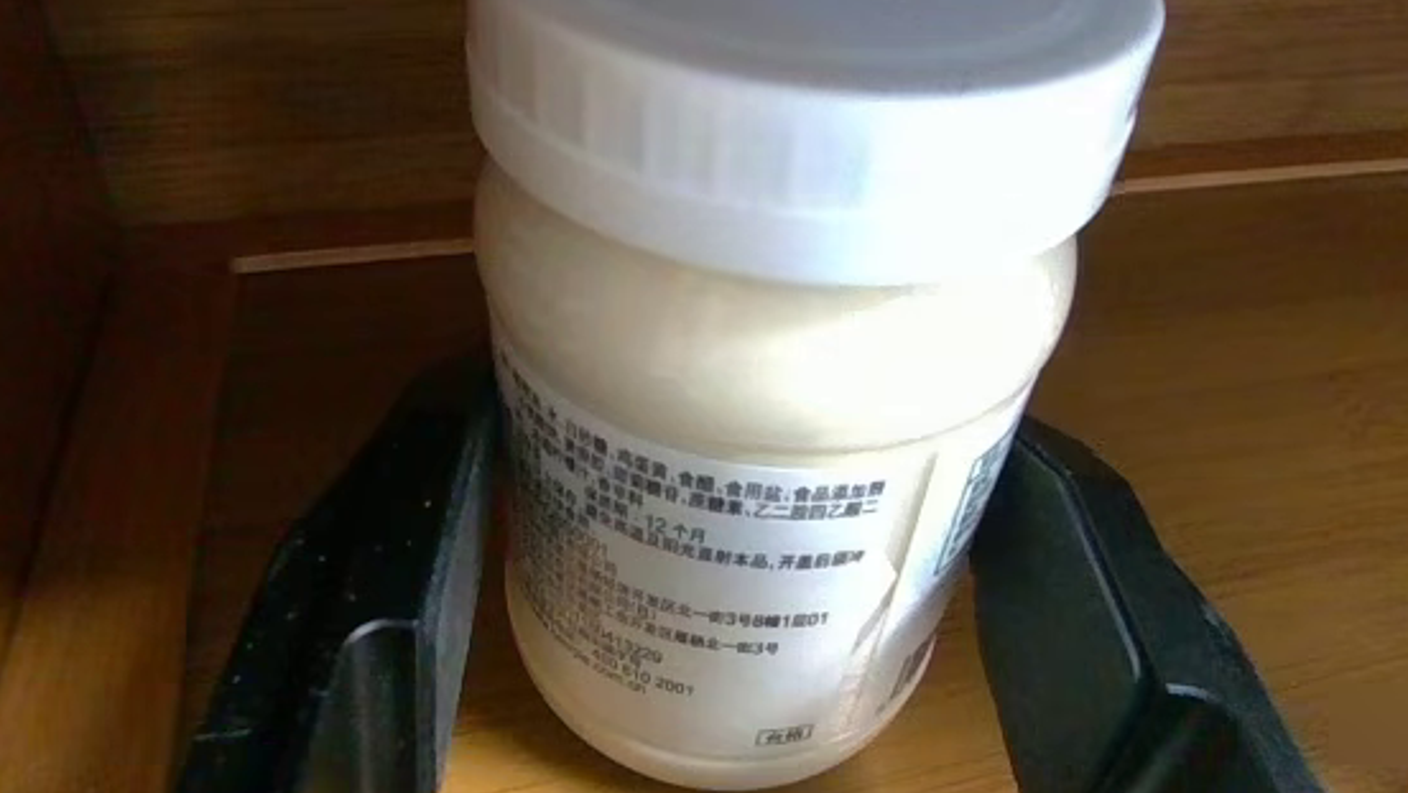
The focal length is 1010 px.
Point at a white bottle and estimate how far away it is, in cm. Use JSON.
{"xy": [804, 93], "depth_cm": 5.8}
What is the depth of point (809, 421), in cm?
7.0
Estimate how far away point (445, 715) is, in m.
0.08
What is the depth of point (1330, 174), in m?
0.24
